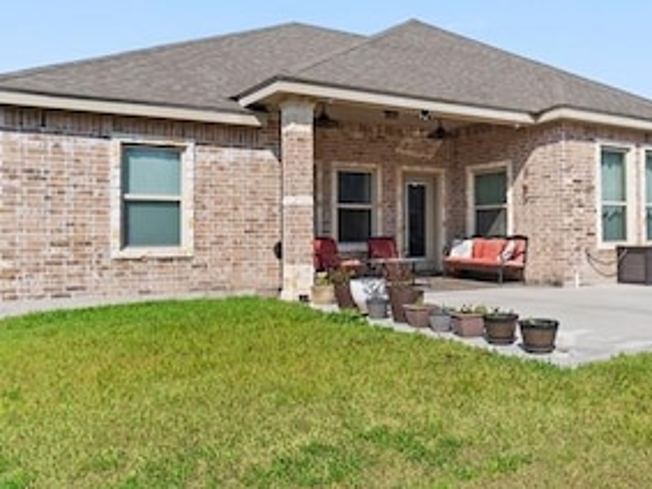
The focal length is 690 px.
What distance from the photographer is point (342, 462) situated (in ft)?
13.9

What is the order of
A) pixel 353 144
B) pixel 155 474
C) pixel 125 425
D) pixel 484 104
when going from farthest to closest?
pixel 353 144 → pixel 484 104 → pixel 125 425 → pixel 155 474

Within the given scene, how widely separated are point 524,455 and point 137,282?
817cm

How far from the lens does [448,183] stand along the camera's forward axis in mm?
15131

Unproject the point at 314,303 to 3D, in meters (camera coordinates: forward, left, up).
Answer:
(10.65, 0.11, -0.84)

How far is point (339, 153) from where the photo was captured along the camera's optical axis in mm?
14108

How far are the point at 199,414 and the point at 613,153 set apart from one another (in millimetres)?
10537

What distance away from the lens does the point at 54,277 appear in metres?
10.8

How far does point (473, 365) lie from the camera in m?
6.26

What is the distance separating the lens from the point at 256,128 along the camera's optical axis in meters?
11.8

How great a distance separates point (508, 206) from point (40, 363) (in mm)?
9095

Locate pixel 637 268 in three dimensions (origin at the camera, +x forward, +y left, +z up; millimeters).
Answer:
(12471, -5903, -472)

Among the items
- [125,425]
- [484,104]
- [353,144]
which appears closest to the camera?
[125,425]

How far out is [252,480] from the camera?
13.4 feet

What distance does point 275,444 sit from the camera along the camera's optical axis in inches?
182

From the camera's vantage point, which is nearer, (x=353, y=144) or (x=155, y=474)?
(x=155, y=474)

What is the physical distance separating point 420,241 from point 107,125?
23.6 ft

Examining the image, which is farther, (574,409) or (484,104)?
(484,104)

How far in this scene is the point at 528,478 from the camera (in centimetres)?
388

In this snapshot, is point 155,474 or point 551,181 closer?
point 155,474

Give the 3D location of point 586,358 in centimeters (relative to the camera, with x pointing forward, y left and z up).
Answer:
(619, -240, -104)

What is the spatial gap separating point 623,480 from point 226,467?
2242 millimetres

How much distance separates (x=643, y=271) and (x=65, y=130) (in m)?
10.1
